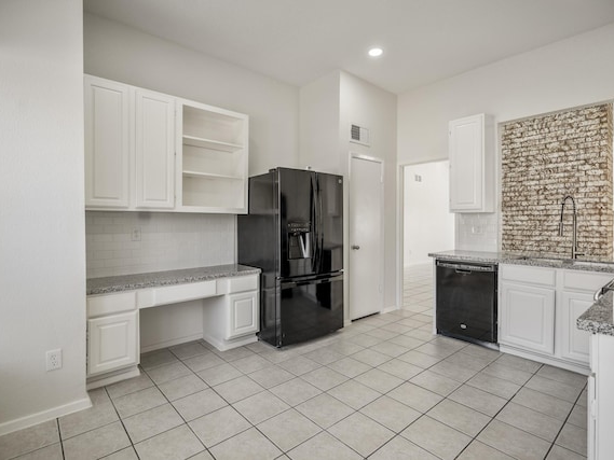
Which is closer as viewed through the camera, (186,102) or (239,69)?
(186,102)

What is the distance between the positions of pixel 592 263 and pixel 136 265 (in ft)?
13.7

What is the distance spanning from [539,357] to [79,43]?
15.1 feet

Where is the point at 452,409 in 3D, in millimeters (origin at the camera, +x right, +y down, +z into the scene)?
(1011, 1252, 2342)

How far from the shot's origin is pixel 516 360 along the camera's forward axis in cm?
320

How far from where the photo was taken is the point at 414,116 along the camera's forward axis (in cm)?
480

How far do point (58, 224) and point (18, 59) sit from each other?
107 cm

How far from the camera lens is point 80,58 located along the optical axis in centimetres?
229

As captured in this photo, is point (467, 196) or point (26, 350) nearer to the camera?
point (26, 350)

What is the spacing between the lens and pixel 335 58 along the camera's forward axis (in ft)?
12.6

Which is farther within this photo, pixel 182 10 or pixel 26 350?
pixel 182 10

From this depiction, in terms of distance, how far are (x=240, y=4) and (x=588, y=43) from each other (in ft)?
11.2

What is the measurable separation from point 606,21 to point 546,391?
11.2 ft

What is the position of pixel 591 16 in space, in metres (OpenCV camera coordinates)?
(2.61, -1.96, 3.13)

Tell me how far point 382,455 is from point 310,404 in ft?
2.14

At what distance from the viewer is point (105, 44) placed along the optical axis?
9.85 feet

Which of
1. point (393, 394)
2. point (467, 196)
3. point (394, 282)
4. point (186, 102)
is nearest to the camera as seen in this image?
point (393, 394)

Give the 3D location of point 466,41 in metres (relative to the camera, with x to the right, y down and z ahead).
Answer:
(1.66, -1.97, 3.51)

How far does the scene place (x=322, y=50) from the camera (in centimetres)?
365

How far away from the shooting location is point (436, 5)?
115 inches

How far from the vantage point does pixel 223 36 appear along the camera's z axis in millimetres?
3338

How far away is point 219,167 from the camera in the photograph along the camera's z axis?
148 inches

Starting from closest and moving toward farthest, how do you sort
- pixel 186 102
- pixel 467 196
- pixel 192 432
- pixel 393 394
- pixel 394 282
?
1. pixel 192 432
2. pixel 393 394
3. pixel 186 102
4. pixel 467 196
5. pixel 394 282
